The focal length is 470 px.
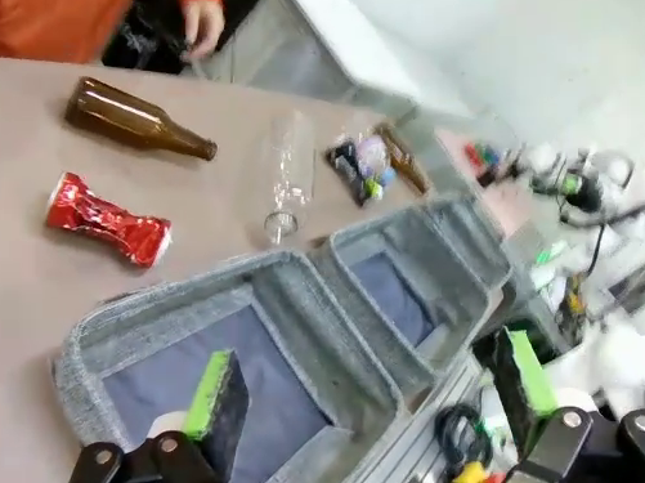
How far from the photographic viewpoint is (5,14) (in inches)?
19.63

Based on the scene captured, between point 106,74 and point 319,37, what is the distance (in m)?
0.955

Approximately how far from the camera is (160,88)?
62.1 cm

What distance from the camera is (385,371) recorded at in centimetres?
48.6

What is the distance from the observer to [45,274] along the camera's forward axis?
36.4 centimetres

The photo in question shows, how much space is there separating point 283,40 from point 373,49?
591mm

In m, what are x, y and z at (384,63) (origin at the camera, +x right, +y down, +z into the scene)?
(0.233, -0.684, 1.699)

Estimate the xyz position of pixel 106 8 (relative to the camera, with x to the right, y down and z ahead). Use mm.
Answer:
(-349, -364, 623)

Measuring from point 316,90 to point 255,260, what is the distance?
1952 millimetres

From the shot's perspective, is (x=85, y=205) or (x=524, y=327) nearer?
(x=85, y=205)

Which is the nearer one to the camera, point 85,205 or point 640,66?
point 85,205

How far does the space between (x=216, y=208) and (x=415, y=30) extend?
263.6cm

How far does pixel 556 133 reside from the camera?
9.702 feet

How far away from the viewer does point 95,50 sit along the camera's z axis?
692mm

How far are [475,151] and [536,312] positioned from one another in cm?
95.7

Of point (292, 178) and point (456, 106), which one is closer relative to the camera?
point (292, 178)

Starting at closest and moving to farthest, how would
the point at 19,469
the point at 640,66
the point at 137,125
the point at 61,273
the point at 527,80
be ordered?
the point at 19,469 < the point at 61,273 < the point at 137,125 < the point at 640,66 < the point at 527,80

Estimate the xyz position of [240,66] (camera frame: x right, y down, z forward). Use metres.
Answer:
(-0.428, -0.886, 2.243)

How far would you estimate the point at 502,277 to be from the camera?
3.360 ft

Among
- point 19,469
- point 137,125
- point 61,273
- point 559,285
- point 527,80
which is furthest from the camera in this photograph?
point 527,80

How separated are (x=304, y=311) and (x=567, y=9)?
322.5cm

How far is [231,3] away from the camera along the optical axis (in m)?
1.293

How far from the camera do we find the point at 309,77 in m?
2.223
